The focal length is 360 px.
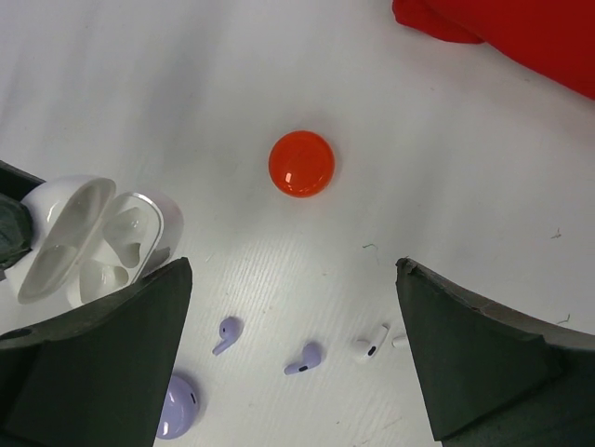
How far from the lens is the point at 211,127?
0.978 feet

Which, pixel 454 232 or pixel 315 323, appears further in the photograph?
pixel 315 323

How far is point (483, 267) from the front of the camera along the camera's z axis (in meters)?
0.253

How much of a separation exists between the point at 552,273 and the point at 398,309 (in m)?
0.106

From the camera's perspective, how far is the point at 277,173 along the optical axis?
0.267 meters

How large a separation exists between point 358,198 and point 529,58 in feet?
0.446

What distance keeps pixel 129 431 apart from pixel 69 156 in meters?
0.309

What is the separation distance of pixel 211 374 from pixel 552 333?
0.901ft

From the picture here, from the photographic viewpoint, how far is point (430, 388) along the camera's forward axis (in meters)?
0.112

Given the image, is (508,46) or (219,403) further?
(219,403)

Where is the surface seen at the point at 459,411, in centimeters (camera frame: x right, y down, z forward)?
(4.2, 4.8, 9.3)

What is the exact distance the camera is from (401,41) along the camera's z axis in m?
0.265

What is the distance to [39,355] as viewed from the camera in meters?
0.061

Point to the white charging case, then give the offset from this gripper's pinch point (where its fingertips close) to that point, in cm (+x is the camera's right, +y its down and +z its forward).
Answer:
(93,237), offset (-6.4, -1.3, -3.3)

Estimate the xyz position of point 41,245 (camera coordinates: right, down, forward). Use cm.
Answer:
(-7.2, 0.6, 10.1)

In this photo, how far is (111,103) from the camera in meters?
0.319

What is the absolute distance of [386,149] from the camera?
0.879 feet

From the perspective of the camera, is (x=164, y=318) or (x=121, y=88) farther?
(x=121, y=88)
